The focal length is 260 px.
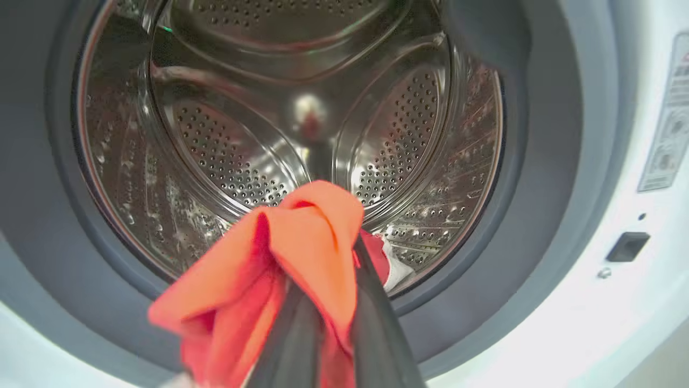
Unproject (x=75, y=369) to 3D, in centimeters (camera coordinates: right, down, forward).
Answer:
(-19.2, 11.4, 17.3)

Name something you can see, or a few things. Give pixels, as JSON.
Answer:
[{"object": "perforated steel drum", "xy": [243, 135]}, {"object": "red garment", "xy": [302, 242]}, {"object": "grey rubber ring", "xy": [538, 215]}]

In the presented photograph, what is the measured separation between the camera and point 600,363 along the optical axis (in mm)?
212

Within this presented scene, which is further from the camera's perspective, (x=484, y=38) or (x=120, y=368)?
(x=120, y=368)

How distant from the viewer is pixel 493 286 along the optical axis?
0.587 feet

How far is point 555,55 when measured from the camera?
10.7 cm

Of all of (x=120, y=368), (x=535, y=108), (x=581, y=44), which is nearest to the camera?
(x=581, y=44)

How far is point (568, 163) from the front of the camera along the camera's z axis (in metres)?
0.130

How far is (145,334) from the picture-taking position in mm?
191

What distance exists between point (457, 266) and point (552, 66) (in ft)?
0.464

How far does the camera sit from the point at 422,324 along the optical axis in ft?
0.696

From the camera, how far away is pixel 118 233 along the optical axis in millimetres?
226

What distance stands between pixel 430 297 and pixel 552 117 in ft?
0.498

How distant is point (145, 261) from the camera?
0.238 meters

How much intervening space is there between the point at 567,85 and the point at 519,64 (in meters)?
0.023

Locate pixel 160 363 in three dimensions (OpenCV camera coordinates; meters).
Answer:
(-0.136, 0.114, 0.186)

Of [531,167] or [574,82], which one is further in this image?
[531,167]

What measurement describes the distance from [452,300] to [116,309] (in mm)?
252
